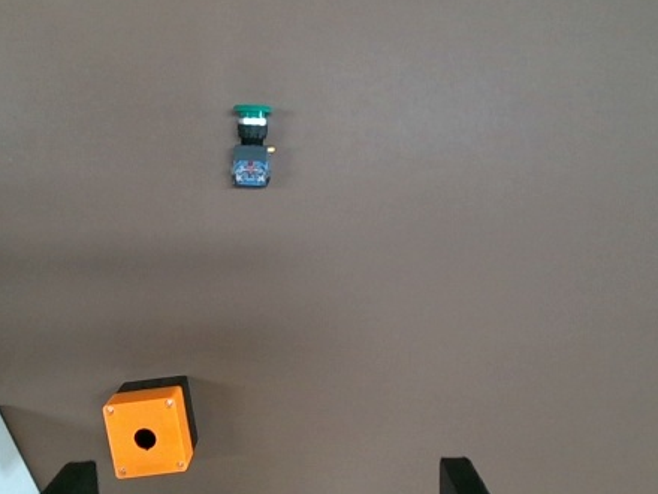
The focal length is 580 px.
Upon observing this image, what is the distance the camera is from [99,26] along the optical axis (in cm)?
56.4

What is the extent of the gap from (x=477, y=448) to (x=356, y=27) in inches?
18.28

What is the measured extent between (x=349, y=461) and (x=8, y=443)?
373mm

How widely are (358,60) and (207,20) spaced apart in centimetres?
15.4

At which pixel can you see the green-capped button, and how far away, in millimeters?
[253,150], 560 millimeters

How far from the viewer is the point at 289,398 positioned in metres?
0.626

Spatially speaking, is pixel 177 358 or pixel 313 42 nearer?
pixel 313 42

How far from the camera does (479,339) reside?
2.043 feet

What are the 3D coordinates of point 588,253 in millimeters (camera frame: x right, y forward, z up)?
(271, 613, -7)

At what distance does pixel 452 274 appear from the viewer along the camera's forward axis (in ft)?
2.007

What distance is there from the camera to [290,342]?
2.026 ft

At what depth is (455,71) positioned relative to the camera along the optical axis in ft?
1.908

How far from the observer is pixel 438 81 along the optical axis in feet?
1.913

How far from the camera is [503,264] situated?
61.2 cm

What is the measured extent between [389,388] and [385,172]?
0.759 feet

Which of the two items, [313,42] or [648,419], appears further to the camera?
[648,419]

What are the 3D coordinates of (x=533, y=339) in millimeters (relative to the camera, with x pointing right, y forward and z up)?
(218, 624, -99)

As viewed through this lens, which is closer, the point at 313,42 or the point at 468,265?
the point at 313,42
